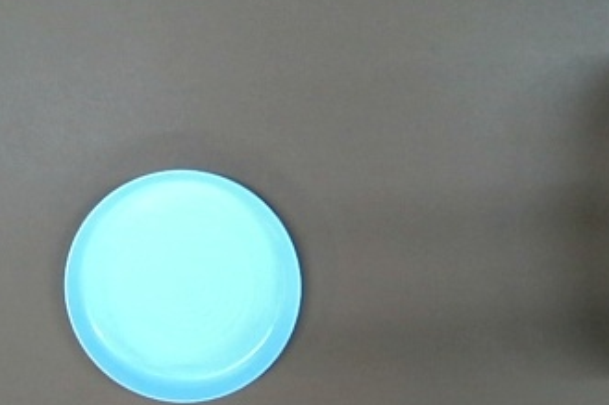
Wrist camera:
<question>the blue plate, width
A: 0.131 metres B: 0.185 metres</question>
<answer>B</answer>
